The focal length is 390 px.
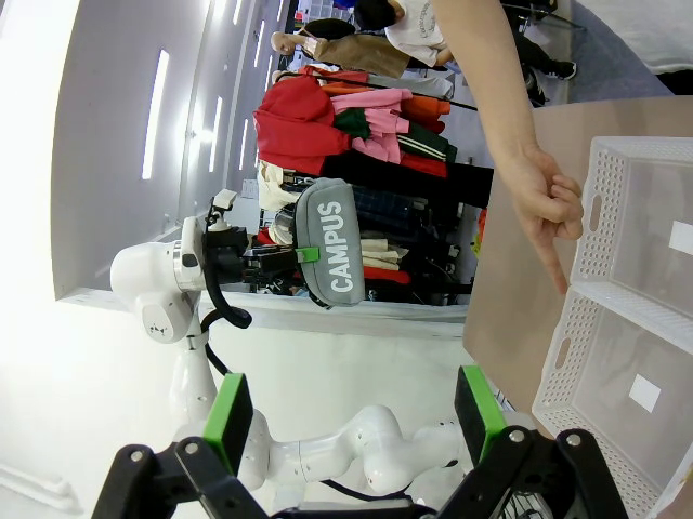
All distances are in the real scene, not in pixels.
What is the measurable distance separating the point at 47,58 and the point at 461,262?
9.948 ft

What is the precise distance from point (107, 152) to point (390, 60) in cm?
214.0

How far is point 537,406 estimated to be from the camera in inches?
20.75

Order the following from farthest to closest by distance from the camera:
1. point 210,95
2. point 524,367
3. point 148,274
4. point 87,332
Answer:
point 210,95 → point 87,332 → point 524,367 → point 148,274

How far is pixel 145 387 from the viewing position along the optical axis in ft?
5.787

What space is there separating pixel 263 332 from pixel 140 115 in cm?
182.5

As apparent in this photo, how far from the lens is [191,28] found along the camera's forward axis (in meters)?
2.830

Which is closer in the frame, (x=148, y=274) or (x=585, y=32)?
(x=148, y=274)

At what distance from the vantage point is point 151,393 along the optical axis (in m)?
1.772

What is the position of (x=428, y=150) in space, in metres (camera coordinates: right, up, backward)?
(0.356, 0.538, -1.739)

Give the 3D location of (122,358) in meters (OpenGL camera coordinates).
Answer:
(-1.160, -0.465, -1.728)

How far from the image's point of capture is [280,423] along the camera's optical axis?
6.346ft

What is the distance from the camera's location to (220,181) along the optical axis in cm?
460.8

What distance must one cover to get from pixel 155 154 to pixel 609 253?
3069mm

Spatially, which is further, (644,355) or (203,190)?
(203,190)

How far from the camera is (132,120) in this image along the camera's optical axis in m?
2.268

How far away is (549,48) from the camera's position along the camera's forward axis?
5.382ft

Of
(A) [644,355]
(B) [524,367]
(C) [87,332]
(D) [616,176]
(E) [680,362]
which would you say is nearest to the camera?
(E) [680,362]

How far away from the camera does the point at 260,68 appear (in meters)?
5.172

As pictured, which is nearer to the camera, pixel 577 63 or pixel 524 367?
pixel 524 367

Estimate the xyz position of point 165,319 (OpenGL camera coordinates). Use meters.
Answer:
(-0.304, -0.086, -0.588)

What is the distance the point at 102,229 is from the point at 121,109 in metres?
0.783

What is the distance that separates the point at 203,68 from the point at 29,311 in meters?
2.838
